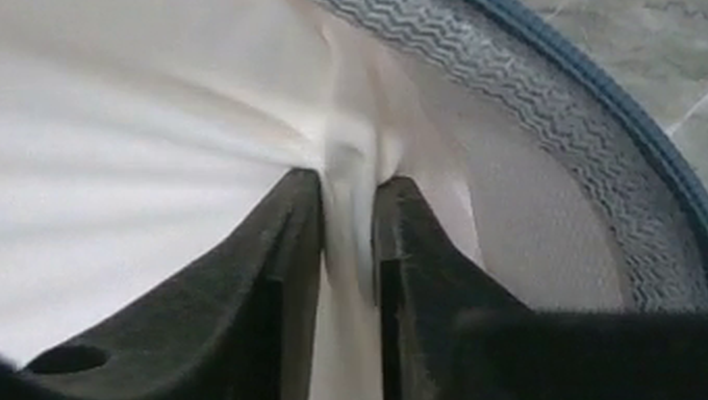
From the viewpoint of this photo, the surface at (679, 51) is 20.0cm away.
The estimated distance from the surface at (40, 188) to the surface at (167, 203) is 2.4cm.
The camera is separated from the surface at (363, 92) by 15.6cm.
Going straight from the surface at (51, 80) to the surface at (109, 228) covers 3.1cm.
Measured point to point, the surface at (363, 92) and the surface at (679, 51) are 8.6cm apart.
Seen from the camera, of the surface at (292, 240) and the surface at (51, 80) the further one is the surface at (51, 80).
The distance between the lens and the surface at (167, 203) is 17.7cm.
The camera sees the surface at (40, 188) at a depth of 17.6cm.
